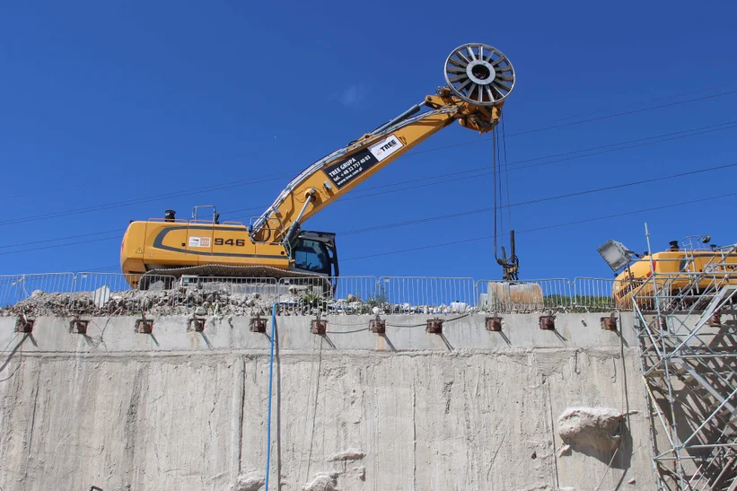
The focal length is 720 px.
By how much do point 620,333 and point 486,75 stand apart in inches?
311

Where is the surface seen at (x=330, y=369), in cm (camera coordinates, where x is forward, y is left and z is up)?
(1477, 77, -254)

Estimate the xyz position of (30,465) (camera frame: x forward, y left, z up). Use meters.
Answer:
(14.06, 6.46, -4.22)

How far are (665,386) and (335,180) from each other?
952cm

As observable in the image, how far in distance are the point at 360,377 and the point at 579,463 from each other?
470cm

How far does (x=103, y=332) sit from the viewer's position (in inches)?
601

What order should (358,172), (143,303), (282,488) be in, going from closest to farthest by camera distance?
(282,488) → (143,303) → (358,172)

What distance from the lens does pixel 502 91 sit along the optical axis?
19251mm

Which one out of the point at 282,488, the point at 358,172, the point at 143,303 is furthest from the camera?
the point at 358,172

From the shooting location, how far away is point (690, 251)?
18298 millimetres

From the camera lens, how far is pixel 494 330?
15.2m

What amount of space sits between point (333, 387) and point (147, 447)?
3733 millimetres

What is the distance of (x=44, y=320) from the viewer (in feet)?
50.6

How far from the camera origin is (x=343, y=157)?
19.3 meters

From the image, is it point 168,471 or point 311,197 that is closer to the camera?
point 168,471

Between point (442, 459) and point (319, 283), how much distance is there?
20.8 feet

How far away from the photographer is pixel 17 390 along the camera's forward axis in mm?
14758

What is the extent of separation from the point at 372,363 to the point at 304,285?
3.52 meters

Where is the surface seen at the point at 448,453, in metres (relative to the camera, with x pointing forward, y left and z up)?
(13.96, -1.56, -4.08)

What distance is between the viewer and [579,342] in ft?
49.8

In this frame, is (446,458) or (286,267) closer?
(446,458)

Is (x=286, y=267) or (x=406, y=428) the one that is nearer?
(x=406, y=428)

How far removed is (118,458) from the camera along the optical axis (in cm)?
1400
